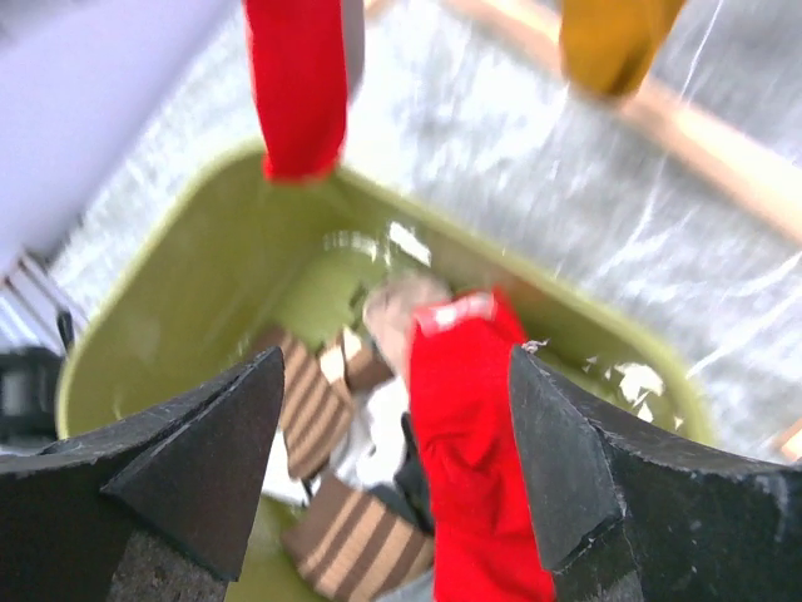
Measured sideways from the fingers, the position of the red sock is 62 millimetres to the left.
The red sock has a depth from the camera of 286 millimetres.
